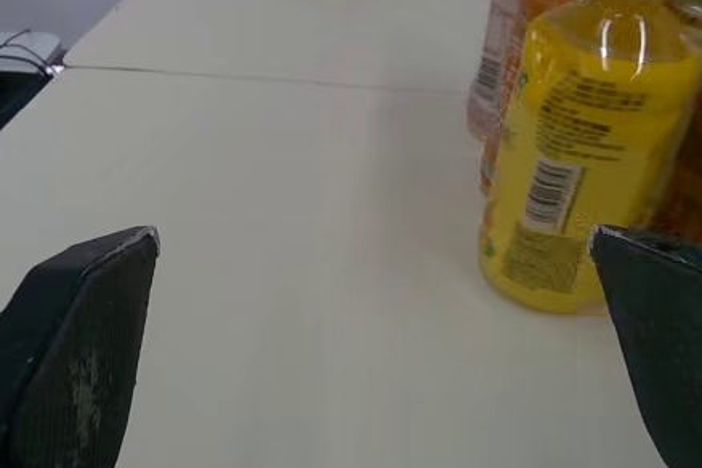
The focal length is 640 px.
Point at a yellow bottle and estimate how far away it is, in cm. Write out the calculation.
Pixel: (576, 138)
Edges: (514, 93), (683, 135)
Apparent size = sqrt((683 - 514)^2 + (135 - 93)^2) = 174 px
Real size: about 6.1 cm
Depth = focal length * real size / apparent size = 640 * 6.1 / 174 = 22.4 cm
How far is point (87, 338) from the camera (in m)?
0.073
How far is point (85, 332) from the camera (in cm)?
7.2
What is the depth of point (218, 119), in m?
0.399
